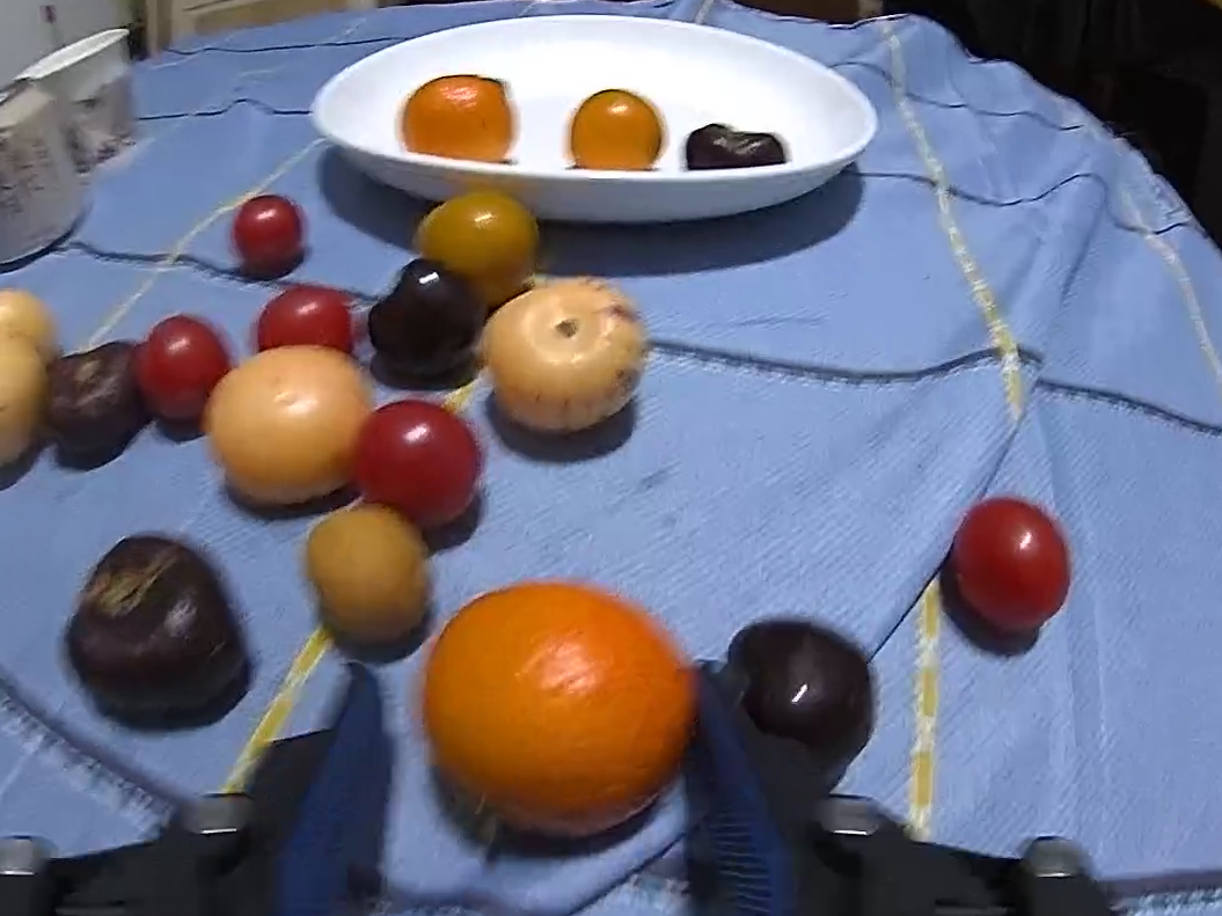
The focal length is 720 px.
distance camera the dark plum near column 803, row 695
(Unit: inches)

That's 4.4 in.

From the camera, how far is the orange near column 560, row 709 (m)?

Roughly 0.097 m from the viewpoint.

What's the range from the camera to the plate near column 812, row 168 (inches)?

That's 8.5 in.

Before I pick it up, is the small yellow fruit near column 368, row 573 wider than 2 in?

No

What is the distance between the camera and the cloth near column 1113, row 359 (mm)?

Its depth is about 198 mm.

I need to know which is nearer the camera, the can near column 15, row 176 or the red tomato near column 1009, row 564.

The red tomato is closest.

